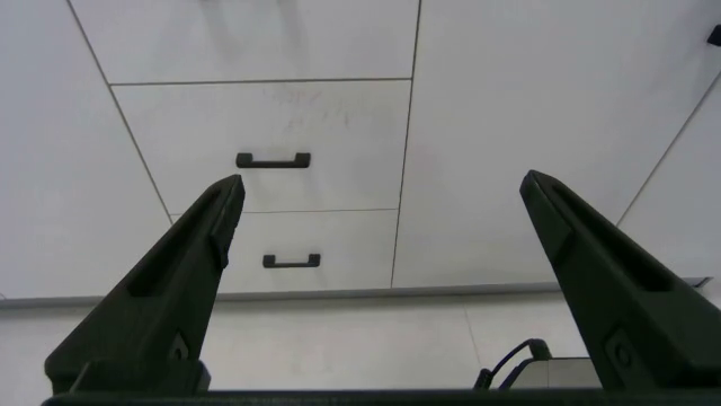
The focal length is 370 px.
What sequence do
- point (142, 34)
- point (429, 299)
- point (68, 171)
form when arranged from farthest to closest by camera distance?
point (429, 299) > point (68, 171) > point (142, 34)

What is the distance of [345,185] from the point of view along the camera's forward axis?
0.558 meters

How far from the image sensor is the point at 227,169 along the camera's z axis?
53.4 centimetres

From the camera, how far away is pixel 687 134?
0.529 metres

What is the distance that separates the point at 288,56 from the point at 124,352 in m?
0.418

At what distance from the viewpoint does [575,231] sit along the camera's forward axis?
0.337 ft

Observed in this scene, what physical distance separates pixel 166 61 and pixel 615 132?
1.987 ft

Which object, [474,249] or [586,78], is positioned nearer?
[586,78]

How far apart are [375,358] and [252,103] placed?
54.4 centimetres

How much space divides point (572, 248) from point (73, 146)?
616 millimetres

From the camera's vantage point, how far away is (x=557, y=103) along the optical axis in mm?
483

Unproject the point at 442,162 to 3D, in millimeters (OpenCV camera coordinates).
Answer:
(122, -68, 539)

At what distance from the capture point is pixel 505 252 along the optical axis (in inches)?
26.84

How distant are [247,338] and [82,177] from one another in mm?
429

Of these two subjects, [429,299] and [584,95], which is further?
[429,299]

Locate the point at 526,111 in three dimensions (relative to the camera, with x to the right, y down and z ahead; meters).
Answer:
(0.225, -0.132, 0.488)

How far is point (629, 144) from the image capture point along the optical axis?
0.533m

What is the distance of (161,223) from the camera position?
604 mm

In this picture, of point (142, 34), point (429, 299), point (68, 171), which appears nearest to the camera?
point (142, 34)

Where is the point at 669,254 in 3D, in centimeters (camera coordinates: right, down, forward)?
(61.6, 8.9, 71.8)

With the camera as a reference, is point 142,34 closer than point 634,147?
Yes

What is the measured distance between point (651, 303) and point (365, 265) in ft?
2.022

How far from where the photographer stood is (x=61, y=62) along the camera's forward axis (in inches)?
16.94
